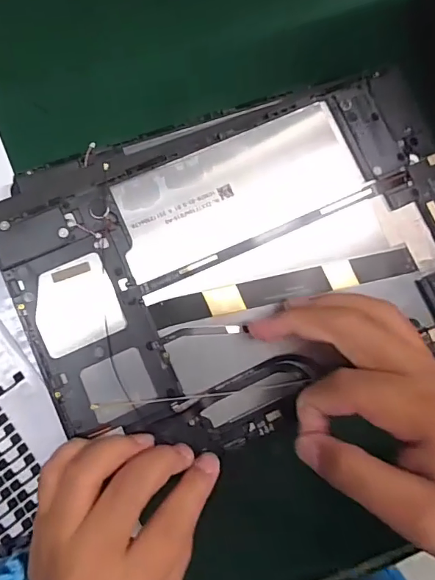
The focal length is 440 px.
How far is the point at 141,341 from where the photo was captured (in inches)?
8.84

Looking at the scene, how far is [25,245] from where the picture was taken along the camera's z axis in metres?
0.208

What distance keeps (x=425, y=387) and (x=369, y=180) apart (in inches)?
4.41

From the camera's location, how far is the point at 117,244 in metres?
0.220

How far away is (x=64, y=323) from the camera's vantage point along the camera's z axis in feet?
0.708

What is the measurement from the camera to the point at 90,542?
0.182m

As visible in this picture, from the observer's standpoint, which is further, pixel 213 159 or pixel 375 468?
pixel 213 159

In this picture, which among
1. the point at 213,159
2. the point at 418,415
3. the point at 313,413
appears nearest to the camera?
the point at 418,415

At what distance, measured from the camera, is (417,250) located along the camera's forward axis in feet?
0.857

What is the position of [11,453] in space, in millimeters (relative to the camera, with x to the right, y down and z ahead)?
(-123, 93, 253)

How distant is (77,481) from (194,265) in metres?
0.110

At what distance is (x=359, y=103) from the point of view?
250 mm

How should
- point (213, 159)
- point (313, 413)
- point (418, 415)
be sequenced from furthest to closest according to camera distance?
point (213, 159) → point (313, 413) → point (418, 415)

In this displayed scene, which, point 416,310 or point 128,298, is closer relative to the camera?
point 128,298

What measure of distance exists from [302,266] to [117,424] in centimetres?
12.4

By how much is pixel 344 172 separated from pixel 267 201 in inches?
1.82

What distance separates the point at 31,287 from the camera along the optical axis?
0.692 ft

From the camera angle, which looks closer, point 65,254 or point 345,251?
point 65,254

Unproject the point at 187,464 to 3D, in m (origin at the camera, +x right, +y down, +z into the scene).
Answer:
(-0.017, 0.077, 0.215)

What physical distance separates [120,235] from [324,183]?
0.113m

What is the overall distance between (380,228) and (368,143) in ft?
0.153

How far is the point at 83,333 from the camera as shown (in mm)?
218

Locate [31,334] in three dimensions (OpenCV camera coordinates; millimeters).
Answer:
(-94, 20, 211)
